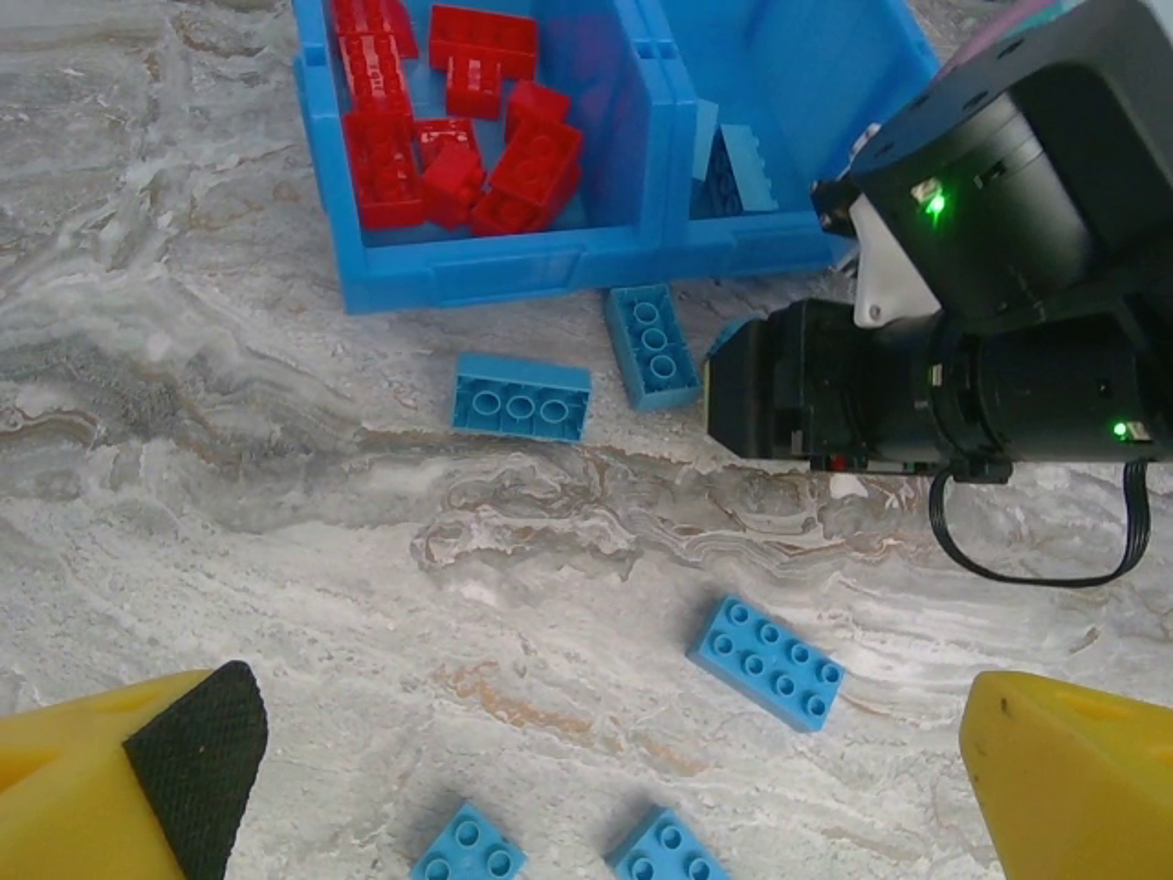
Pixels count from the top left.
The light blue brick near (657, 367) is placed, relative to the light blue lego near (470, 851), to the right in this shot.
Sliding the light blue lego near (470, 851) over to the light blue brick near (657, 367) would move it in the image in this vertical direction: up.
